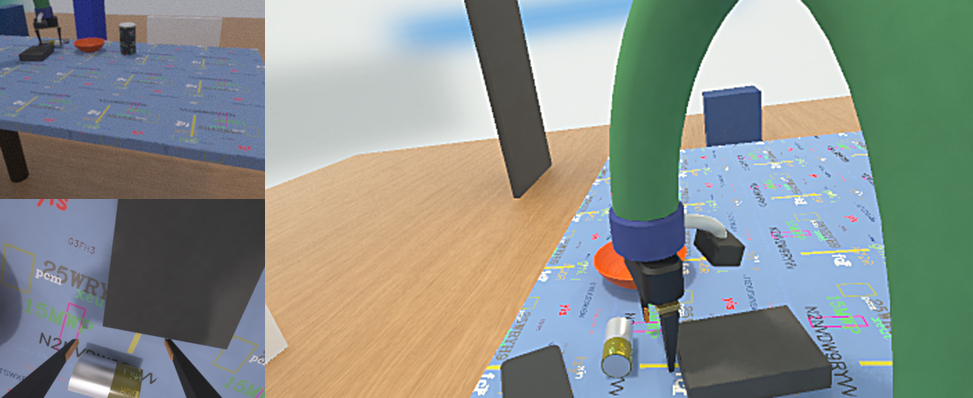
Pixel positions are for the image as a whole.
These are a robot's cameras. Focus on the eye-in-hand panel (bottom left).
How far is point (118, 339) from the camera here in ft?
0.43

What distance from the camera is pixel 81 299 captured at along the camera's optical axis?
12.2 cm

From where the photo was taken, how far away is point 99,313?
0.12 metres

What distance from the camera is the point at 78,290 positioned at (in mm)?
120

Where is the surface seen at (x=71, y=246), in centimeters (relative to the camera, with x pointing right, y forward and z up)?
(-5.2, 10.9, 4.4)

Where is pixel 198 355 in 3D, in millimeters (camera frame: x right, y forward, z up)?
(68, 132, -58)

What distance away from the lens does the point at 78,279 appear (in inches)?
4.61

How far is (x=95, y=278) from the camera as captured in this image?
0.12 meters

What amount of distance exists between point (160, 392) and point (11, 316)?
0.18 m

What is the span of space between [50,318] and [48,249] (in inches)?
2.55

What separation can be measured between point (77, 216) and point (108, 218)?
25 millimetres

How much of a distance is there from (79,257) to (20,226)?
5.4 centimetres

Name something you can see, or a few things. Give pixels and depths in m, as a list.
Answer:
- battery (105,378): 0.112 m
- box (185,267): 0.082 m

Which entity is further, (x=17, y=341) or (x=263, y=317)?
(x=17, y=341)

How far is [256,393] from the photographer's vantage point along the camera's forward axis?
142 mm

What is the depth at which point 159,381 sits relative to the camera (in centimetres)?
14.5

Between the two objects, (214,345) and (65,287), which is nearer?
(214,345)

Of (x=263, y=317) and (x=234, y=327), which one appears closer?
(x=234, y=327)
